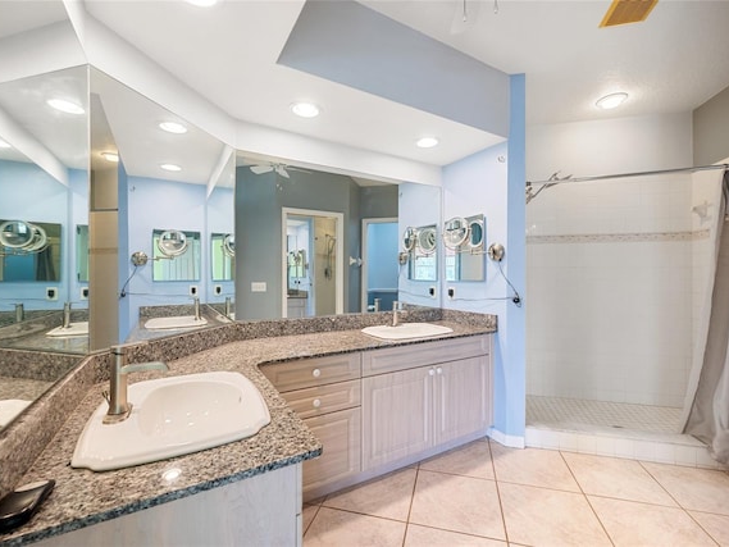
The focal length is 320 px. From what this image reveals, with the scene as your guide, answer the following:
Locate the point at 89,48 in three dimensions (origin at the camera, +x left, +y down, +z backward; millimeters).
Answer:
(997, -818, -1181)

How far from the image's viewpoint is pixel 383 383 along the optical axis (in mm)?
1842

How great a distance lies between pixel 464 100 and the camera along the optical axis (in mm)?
1990

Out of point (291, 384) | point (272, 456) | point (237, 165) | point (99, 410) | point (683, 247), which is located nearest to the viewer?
point (272, 456)

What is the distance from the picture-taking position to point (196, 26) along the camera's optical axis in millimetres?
1251

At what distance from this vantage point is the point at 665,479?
1834 millimetres

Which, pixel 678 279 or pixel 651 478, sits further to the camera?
pixel 678 279

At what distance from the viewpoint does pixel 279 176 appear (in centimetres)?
212

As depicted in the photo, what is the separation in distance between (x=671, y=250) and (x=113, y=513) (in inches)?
145

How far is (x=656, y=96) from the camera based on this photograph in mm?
2387

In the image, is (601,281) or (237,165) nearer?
(237,165)

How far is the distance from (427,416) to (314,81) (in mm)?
1999

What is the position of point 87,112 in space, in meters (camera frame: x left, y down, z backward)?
(0.99, -0.58, -1.16)

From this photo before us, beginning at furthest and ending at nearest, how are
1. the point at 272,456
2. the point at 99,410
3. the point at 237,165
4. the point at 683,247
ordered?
the point at 683,247
the point at 237,165
the point at 99,410
the point at 272,456

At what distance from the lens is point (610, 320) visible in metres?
2.73

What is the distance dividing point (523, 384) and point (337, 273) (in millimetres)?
1540

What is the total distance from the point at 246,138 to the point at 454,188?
63.9 inches

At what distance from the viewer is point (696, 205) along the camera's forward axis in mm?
2500

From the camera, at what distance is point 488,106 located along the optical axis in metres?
2.10

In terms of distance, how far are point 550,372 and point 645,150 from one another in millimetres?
2083

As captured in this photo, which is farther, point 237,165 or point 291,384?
point 237,165

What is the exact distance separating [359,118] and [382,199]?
729 millimetres

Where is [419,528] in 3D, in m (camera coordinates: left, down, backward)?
(-0.27, 1.22, -1.52)
